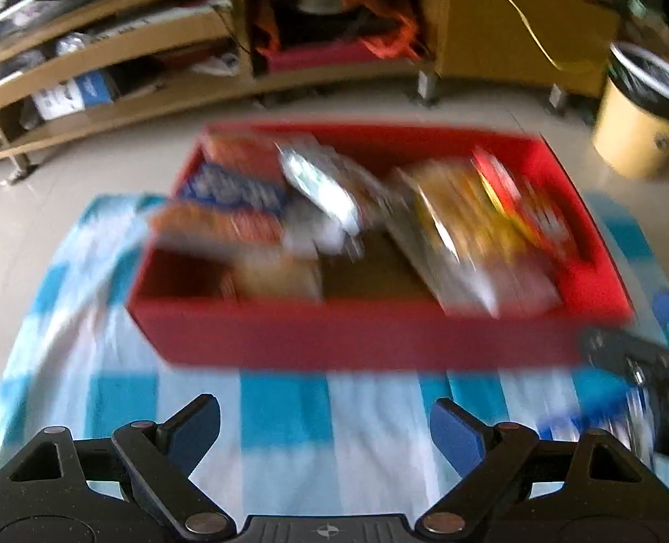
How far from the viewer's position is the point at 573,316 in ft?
0.613

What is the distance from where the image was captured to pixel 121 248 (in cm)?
31.2

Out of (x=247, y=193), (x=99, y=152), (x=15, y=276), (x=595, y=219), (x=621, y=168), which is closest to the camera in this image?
(x=247, y=193)

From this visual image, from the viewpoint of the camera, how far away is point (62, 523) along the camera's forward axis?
4.7cm

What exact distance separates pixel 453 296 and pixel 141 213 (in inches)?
10.95

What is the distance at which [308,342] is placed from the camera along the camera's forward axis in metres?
0.208

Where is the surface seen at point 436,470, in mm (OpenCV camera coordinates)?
(59, 112, 205)

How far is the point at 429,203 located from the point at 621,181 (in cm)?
86.0

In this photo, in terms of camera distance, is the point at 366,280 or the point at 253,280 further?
the point at 366,280

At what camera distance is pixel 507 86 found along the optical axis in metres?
1.022

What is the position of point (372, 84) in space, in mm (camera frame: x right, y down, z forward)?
(103, -504, 1001)

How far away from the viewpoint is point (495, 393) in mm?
233

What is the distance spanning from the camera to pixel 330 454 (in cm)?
21.2

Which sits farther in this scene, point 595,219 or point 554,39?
point 554,39

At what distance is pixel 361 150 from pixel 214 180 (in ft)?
0.458

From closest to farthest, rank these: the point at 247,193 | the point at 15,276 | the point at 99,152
the point at 247,193
the point at 15,276
the point at 99,152

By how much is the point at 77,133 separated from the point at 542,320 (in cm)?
100.2

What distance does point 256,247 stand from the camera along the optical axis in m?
0.218

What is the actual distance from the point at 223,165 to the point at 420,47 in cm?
77.2

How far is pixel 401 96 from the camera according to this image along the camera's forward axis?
3.162ft

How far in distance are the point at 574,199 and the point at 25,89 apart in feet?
3.457

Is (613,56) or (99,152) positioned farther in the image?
(99,152)

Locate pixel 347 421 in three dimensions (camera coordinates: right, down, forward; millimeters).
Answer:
(8, 87, 225)
